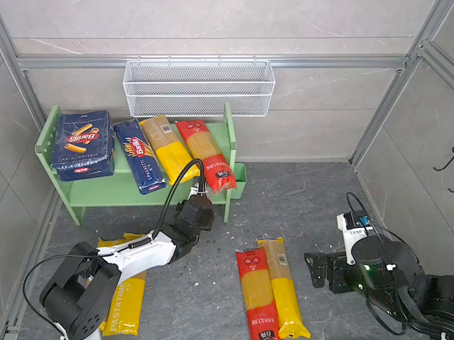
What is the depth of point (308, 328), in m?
0.82
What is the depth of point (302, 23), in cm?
85.9
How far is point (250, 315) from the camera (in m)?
0.84
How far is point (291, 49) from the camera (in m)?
0.92
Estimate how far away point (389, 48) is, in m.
0.92
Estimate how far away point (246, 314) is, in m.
0.85
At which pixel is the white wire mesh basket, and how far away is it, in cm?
(148, 93), 95.2 cm
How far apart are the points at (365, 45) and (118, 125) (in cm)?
76.7
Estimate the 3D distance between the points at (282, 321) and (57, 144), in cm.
75.3
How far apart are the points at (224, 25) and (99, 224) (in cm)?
73.5
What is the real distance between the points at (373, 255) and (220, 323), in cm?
52.4
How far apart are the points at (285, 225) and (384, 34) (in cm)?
63.9
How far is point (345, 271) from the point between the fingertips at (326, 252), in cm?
10.4
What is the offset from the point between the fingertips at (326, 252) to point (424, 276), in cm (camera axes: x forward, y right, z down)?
-20.8, 5.1, -1.0
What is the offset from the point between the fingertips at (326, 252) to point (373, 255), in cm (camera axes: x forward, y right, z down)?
-21.4, -2.6, -4.1
